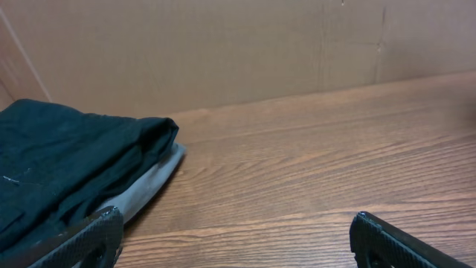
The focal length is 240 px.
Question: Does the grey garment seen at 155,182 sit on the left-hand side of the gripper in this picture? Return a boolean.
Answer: true

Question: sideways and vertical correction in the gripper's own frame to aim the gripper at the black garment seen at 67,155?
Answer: Move 21.9 cm left and 8.6 cm down.

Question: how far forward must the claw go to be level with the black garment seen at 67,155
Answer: 19.0 cm from the fingertips.

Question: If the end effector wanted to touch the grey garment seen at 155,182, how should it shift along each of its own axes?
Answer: You'd move 11.6 cm left, 13.5 cm down and 20.0 cm forward.

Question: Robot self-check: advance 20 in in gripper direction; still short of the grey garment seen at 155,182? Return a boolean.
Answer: false

